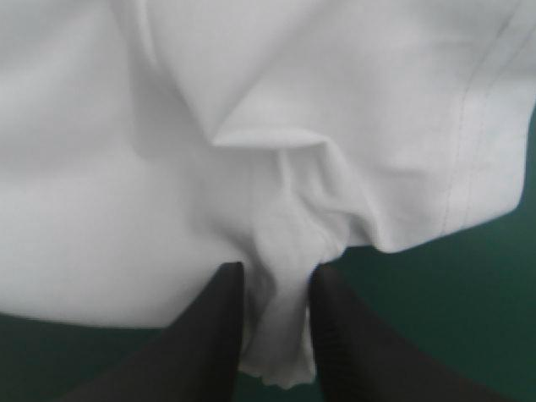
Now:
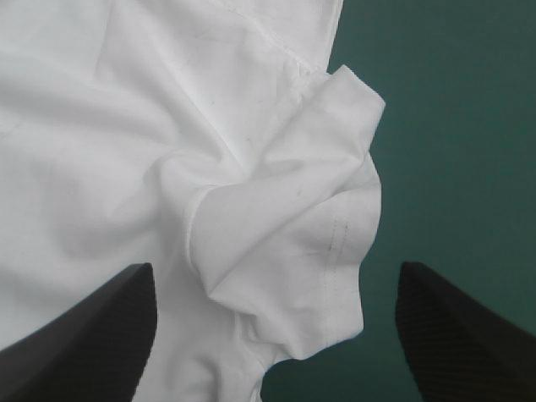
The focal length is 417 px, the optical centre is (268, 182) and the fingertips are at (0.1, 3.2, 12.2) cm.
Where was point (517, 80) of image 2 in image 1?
out of view
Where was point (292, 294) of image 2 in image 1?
[388, 142]
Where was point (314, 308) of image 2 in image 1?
[429, 170]
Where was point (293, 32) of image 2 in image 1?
out of view
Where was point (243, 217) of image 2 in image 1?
out of view
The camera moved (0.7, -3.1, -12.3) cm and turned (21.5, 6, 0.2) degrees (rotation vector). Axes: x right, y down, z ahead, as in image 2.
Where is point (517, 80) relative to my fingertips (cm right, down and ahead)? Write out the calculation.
Match in image 1: out of view, so can't triangulate
Depth by eye ≈ 27.0 cm
Right of the camera ≈ 15.9 cm
Down from the camera ≈ -6.5 cm
From the fingertips = (right, down, depth) - fingertips = (15.9, -6.5, 27.0) - (0.1, 3.2, 12.2) = (15.8, -9.7, 14.8) cm
Between the fingers? no
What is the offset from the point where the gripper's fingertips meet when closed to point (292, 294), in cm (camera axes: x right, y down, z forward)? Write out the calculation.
Match in image 1: (388, 142)
Lens distortion: small
Without the rotation = (388, 142) rotated by (-21.5, -6, -0.2) degrees = (345, 301)
Shift in x = 345 - 292 = 53 px
Pixels from centre = 345 - 268 = 77 px
Depth = (focal length · move right - pixels from centre · move ahead) / shift = (417 · 0.7 - 77 · (-12.3)) / 53 = (291.9 - (-947.1)) / 53 = 1239 / 53 = 23.4 cm
Right of the camera = (x - centre x) · depth / focal length = (292 - 268) · 23.4 / 417 = 1.3 cm
Down from the camera = (y - centre y) · depth / focal length = (294 - 182) · 23.4 / 417 = 6.3 cm
From the fingertips = (right, down, depth) - fingertips = (1.3, 6.3, 23.4) - (0.1, 3.2, 12.2) = (1.2, 3.1, 11.2) cm
Between the fingers? no
